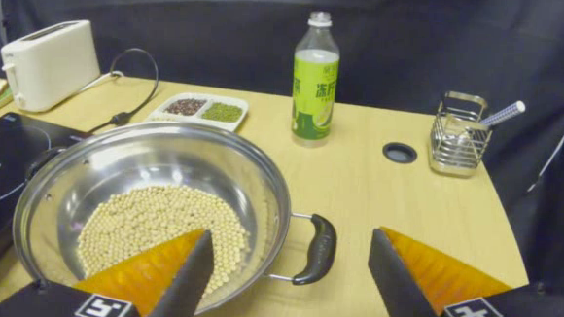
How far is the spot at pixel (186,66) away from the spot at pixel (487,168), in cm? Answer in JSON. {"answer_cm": 89.5}
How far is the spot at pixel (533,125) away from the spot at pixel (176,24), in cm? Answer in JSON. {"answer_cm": 100.5}
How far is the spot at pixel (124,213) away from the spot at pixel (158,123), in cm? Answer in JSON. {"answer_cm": 12.5}
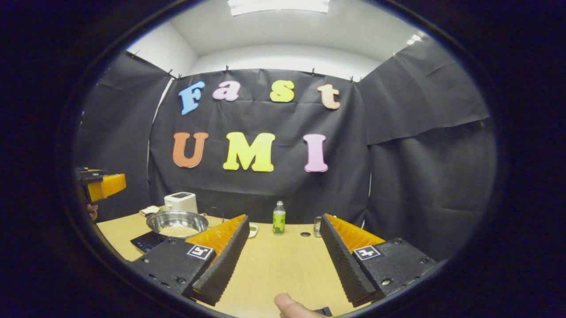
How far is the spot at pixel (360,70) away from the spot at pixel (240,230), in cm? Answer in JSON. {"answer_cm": 197.7}
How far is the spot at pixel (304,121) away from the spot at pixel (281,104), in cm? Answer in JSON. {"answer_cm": 23.8}
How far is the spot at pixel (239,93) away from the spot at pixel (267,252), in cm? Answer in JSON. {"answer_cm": 121.2}
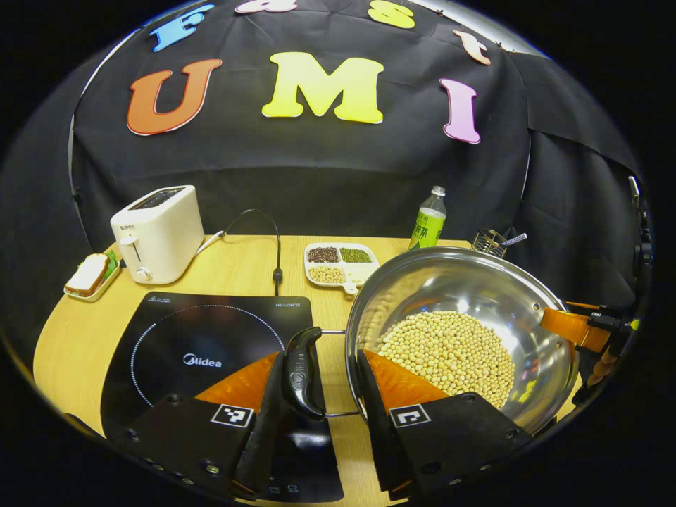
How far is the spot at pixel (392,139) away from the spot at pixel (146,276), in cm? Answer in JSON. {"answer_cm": 74.0}
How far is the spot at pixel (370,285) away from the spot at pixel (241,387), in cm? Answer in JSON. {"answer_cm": 13.2}
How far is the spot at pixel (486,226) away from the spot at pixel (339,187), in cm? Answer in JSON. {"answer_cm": 69.9}
